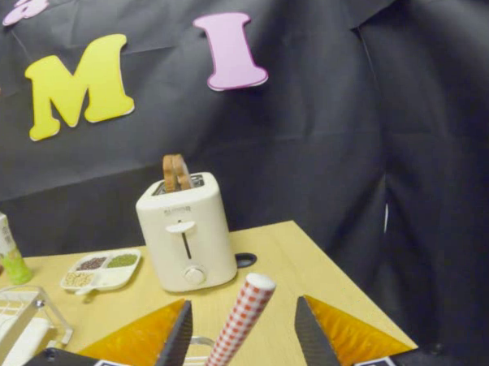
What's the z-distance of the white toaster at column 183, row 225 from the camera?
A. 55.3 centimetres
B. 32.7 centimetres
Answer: B
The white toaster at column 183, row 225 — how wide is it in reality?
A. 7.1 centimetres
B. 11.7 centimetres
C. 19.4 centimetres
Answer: B
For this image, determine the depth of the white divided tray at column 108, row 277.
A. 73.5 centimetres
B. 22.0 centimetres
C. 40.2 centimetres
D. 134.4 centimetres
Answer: C
